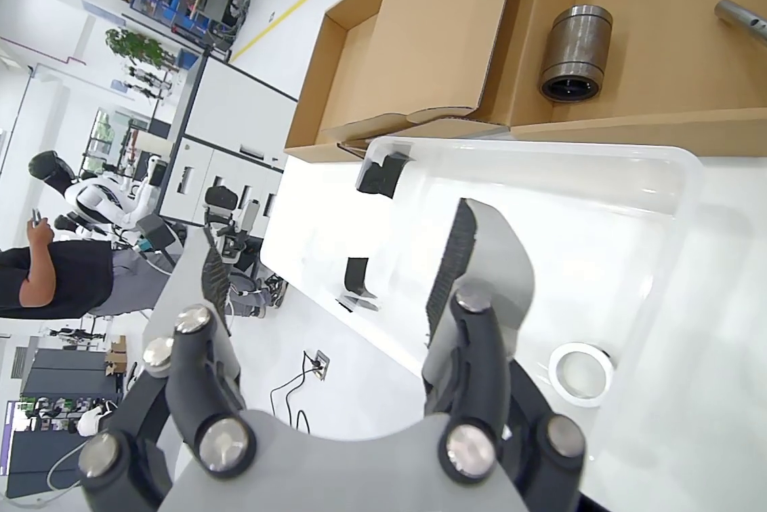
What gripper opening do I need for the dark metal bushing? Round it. Approx. 5 cm.
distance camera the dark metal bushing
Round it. Approx. 28 cm.
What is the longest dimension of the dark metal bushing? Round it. Approx. 9 cm.
